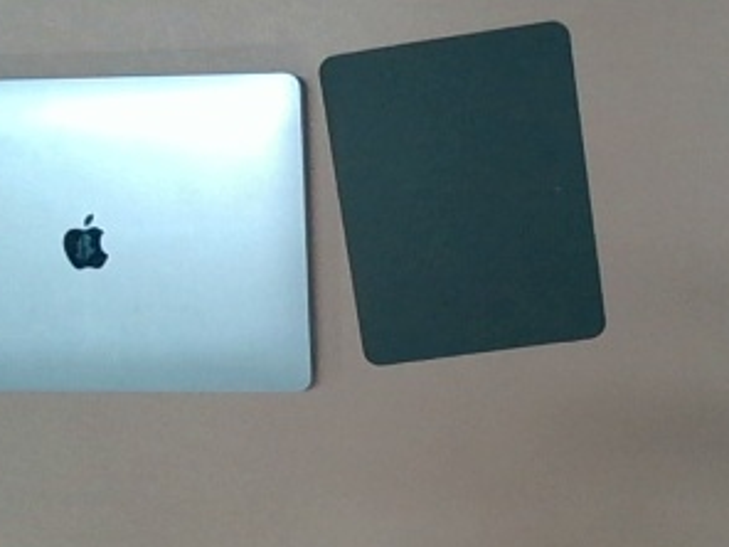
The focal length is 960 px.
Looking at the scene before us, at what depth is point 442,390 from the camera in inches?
25.42

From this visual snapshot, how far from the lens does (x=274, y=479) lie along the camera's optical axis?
67.1 centimetres

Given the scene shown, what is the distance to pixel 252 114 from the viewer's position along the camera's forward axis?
629 millimetres

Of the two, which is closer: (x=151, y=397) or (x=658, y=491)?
(x=658, y=491)

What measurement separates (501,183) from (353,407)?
0.598 feet

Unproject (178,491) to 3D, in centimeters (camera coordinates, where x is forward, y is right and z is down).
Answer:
(68.2, -12.9, 15.3)

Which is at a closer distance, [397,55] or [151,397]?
[397,55]

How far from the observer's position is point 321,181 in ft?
2.094

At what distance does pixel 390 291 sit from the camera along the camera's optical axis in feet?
2.102

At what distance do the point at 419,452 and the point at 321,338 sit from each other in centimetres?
10.3

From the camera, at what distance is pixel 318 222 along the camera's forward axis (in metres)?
0.642

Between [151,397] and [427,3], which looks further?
[151,397]

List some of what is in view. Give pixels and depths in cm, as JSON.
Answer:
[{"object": "laptop", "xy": [92, 235], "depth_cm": 65.7}]

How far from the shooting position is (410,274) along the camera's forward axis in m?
0.637

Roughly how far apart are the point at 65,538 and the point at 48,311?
0.166 meters

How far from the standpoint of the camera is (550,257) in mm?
623

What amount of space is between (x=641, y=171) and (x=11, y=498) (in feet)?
1.627

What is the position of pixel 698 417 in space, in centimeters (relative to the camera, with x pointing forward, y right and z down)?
(62.4, 22.5, 9.7)
